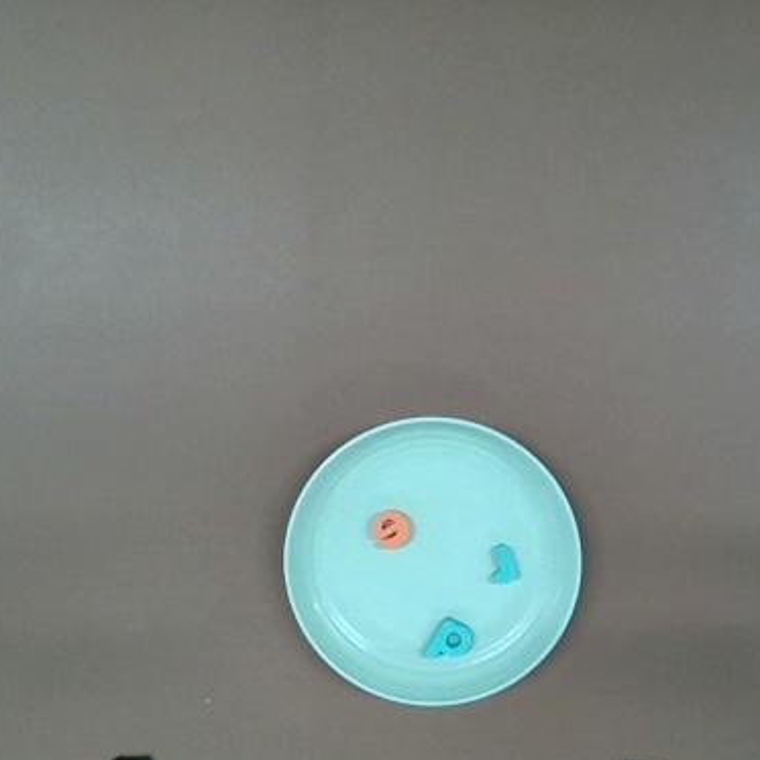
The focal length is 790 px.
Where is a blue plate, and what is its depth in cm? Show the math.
Position in the image: (435, 620)
Edges: (284, 561), (581, 561)
Apparent span = 581 - 284 = 297 px
Physical span: about 19.8 cm
Distance = focal length * physical span / apparent span = 790 * 19.8 / 297 = 52.7 cm
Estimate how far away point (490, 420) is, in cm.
53.3
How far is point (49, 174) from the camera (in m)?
0.51
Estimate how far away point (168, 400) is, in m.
0.53
